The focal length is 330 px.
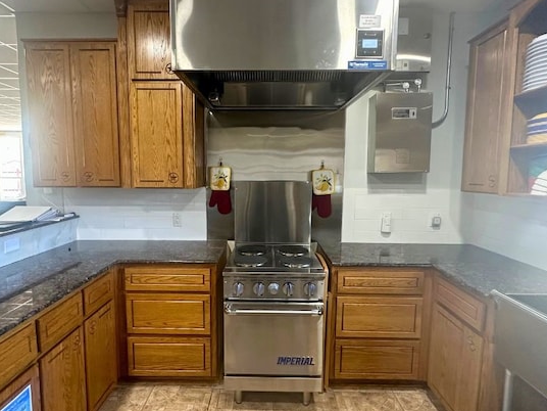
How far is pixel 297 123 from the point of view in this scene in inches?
105

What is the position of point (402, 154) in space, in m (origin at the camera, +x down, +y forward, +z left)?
(-0.37, 2.45, -0.94)

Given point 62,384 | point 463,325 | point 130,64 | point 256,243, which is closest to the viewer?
point 62,384

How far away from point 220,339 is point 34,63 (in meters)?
2.36

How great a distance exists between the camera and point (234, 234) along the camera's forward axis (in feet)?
8.92

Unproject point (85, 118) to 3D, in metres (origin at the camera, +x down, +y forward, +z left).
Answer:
(-0.62, 2.27, 1.34)

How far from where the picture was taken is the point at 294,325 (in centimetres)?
208

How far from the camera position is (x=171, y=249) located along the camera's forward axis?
7.86ft

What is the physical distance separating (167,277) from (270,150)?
1263mm

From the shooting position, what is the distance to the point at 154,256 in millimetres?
2213

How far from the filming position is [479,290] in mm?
1695

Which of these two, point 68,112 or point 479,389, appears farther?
point 68,112

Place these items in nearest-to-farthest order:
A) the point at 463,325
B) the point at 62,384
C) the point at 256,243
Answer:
the point at 62,384
the point at 463,325
the point at 256,243

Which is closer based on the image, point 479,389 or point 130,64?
point 479,389

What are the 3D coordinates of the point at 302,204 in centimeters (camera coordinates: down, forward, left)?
(0, 267, -23)

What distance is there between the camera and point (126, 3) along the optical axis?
6.96ft

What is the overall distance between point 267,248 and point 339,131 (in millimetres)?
1094

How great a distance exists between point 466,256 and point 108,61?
2830 millimetres

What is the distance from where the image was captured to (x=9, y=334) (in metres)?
1.22

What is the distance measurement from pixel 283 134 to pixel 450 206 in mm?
1457

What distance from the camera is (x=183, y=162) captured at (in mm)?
2290

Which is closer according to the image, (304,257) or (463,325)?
(463,325)

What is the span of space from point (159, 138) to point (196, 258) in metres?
0.87
